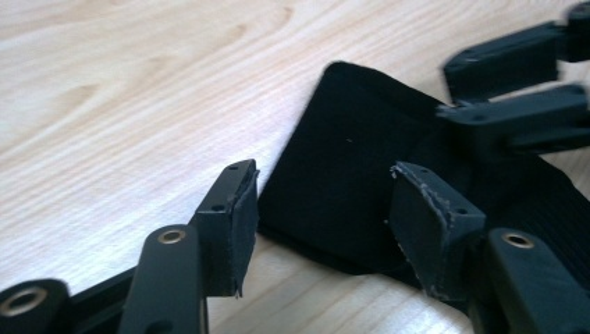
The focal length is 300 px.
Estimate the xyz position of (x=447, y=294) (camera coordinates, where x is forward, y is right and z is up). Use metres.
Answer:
(0.066, 0.033, -0.028)

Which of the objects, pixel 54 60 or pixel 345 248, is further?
pixel 54 60

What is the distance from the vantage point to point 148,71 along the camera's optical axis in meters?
0.15

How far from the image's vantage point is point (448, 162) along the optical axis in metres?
0.12

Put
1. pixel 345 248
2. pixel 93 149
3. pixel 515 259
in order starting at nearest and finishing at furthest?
pixel 515 259 → pixel 345 248 → pixel 93 149

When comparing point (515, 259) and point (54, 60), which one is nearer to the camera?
point (515, 259)

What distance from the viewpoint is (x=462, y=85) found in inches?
4.97

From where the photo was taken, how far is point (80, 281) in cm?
10.2

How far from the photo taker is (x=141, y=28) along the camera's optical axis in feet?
0.54

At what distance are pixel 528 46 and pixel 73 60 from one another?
20.1cm

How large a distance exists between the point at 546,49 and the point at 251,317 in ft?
0.48

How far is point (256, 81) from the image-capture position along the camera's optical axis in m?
0.15

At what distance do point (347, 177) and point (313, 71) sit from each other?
0.08 meters

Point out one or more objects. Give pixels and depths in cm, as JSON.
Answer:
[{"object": "cloth", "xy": [348, 139], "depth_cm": 11.9}]

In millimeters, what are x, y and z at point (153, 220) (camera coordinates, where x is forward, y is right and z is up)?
(115, -54, -20)

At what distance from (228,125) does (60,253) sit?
0.08 metres

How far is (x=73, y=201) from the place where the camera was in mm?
115

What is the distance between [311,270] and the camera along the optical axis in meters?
0.11
